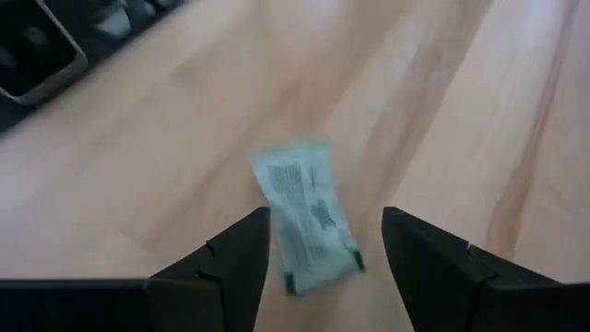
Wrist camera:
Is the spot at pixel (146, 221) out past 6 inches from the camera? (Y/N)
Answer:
N
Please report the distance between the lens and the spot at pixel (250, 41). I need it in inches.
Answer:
Estimated at 7.3 inches.
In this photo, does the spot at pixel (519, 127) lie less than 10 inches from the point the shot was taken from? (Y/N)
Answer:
Y
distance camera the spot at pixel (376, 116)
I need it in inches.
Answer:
It's 5.9 inches away.
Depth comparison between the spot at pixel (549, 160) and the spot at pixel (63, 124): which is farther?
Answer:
The spot at pixel (63, 124) is the more distant one.
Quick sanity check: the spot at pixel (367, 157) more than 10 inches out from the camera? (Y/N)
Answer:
N
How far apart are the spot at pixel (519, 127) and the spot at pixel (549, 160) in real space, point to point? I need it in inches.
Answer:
Roughly 0.8 inches in a straight line.
